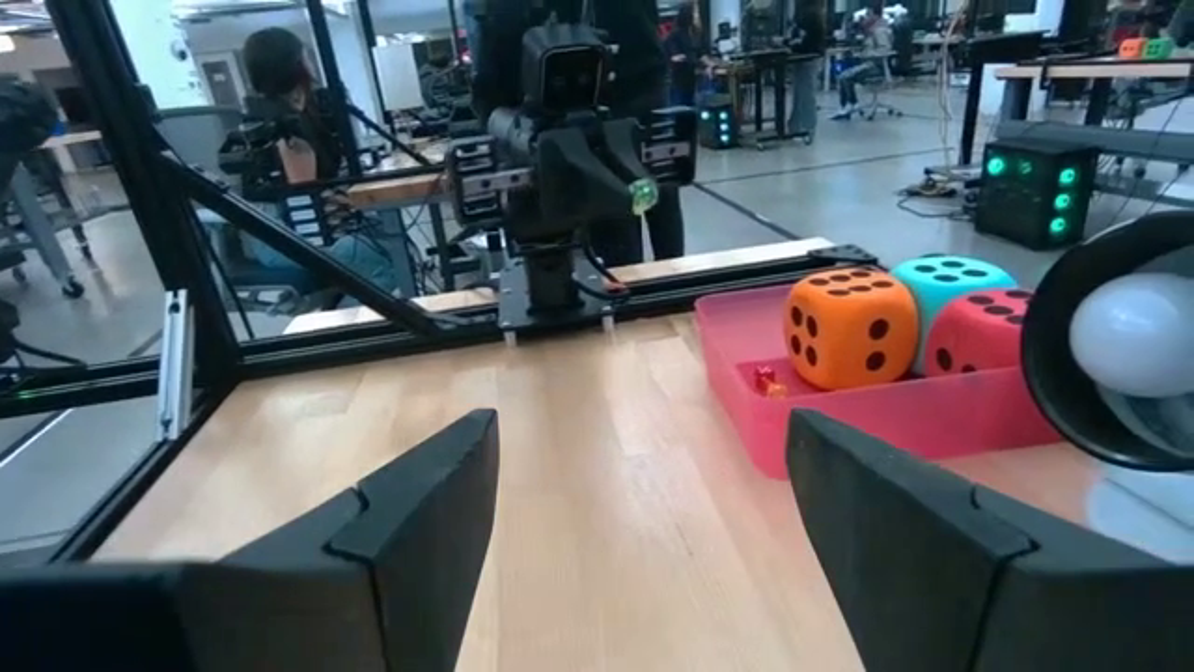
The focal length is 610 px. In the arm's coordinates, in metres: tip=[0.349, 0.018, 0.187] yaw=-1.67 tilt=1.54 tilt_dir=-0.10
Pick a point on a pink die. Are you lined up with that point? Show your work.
Pink die: at (972, 344)
Going straight down, the gripper lands: below the image
Error right in the image ≈ 0.230 m
Error up in the image ≈ 0.280 m
Image right, in the arm's axes = (cos(yaw), sin(yaw)) = (cos(-1.67), sin(-1.67)) = (-0.099, -0.995)
Image up, in the arm's axes = (-sin(yaw), cos(yaw)) = (0.995, -0.099)
Move = error right × image right + error up × image up = 0.230 × (-0.099, -0.995) + 0.280 × (0.995, -0.099) = (0.256, -0.257) m
Goal = tip + move = (0.349, 0.018) + (0.256, -0.257) = (0.605, -0.239) m
Length of the move = √(0.256² + (-0.257)²) = 0.363 m
Lined up (within 0.02 m)? 0.363 ≥ 0.02, so no
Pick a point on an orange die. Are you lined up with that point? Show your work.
Orange die: at (851, 325)
Going straight down, the gripper lands: below the image
Error right in the image ≈ 0.167 m
Error up in the image ≈ 0.328 m
Image right, in the arm's axes = (cos(yaw), sin(yaw)) = (cos(-1.67), sin(-1.67)) = (-0.099, -0.995)
Image up, in the arm's axes = (-sin(yaw), cos(yaw)) = (0.995, -0.099)
Move = error right × image right + error up × image up = 0.167 × (-0.099, -0.995) + 0.328 × (0.995, -0.099) = (0.310, -0.199) m
Goal = tip + move = (0.349, 0.018) + (0.310, -0.199) = (0.659, -0.181) m
Length of the move = √(0.310² + (-0.199)²) = 0.368 m
Lined up (within 0.02 m)? 0.368 ≥ 0.02, so no
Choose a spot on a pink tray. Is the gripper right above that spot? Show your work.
Pink tray: at (952, 417)
Going straight down, the gripper lands: below the image
Error right in the image ≈ 0.200 m
Error up in the image ≈ 0.243 m
Image right, in the arm's axes = (cos(yaw), sin(yaw)) = (cos(-1.67), sin(-1.67)) = (-0.099, -0.995)
Image up, in the arm's axes = (-sin(yaw), cos(yaw)) = (0.995, -0.099)
Move = error right × image right + error up × image up = 0.200 × (-0.099, -0.995) + 0.243 × (0.995, -0.099) = (0.222, -0.223) m
Goal = tip + move = (0.349, 0.018) + (0.222, -0.223) = (0.571, -0.205) m
Length of the move = √(0.222² + (-0.223)²) = 0.315 m
Lined up (within 0.02 m)? 0.315 ≥ 0.02, so no
